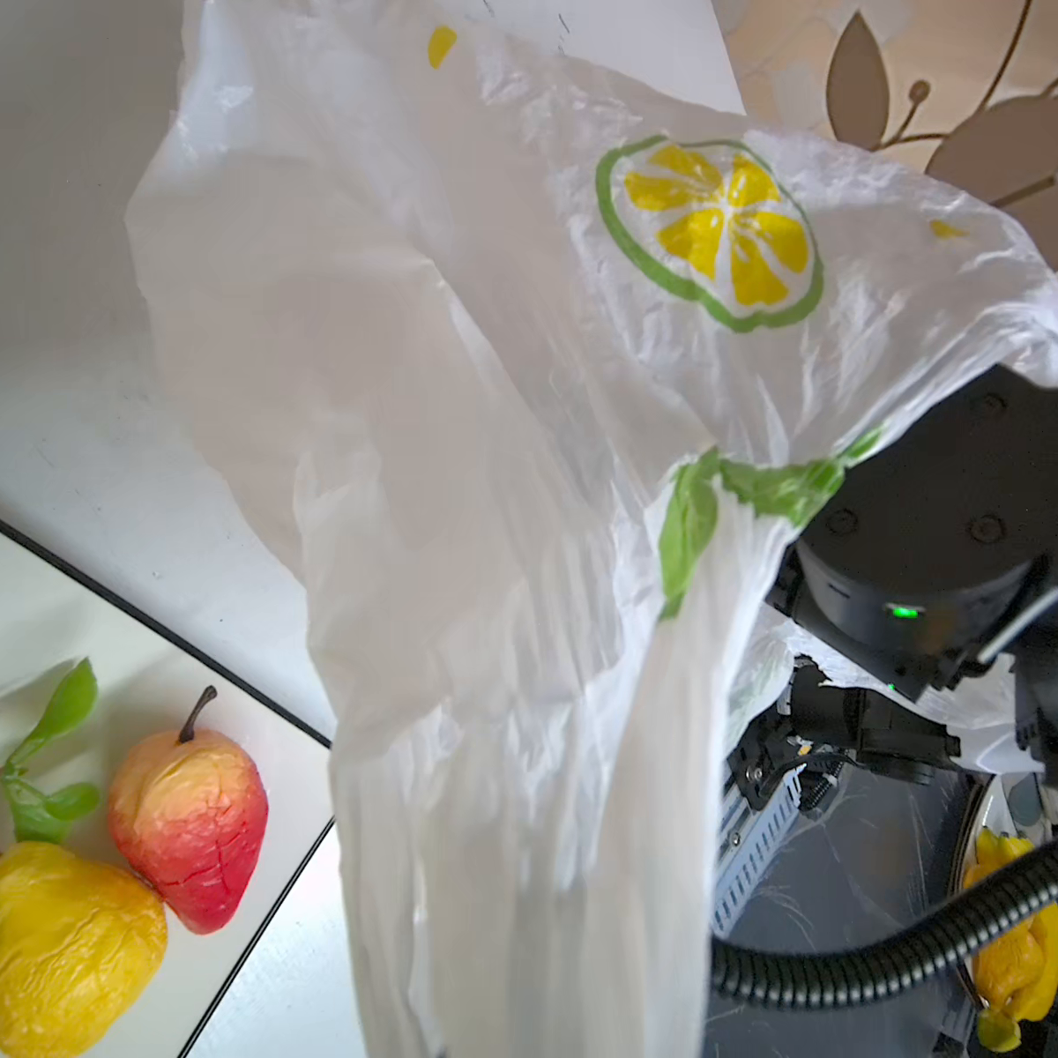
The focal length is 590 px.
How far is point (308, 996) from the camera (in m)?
0.276
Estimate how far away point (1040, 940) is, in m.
0.650
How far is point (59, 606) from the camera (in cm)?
22.8
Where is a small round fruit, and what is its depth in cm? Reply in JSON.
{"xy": [70, 949], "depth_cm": 18.9}
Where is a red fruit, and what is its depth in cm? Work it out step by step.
Location: (187, 795)
Opposite edges: (143, 741), (251, 875)
Span in the image = sqrt((251 - 143)^2 + (875 - 741)^2) = 172 px
Real span ≈ 6.3 cm
Distance from the camera = focal length * real span / span in the image = 590 * 6.3 / 172 = 21.6 cm
